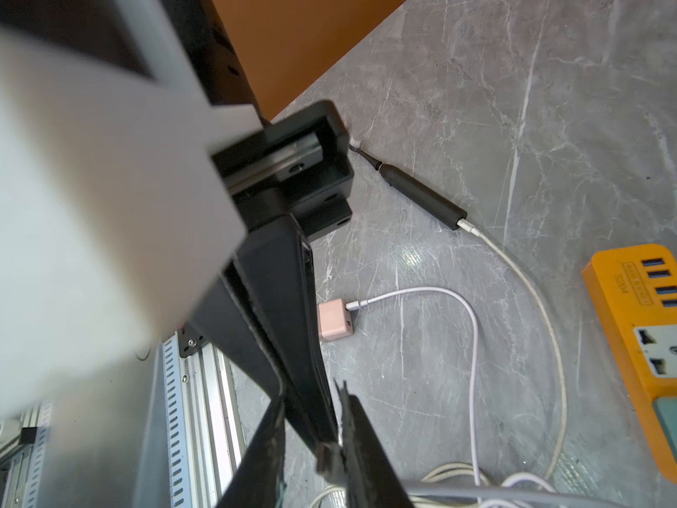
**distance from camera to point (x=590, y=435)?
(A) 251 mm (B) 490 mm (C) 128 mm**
A

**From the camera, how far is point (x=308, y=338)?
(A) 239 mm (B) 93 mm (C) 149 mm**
B

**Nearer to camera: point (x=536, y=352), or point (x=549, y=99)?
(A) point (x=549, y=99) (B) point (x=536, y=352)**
B

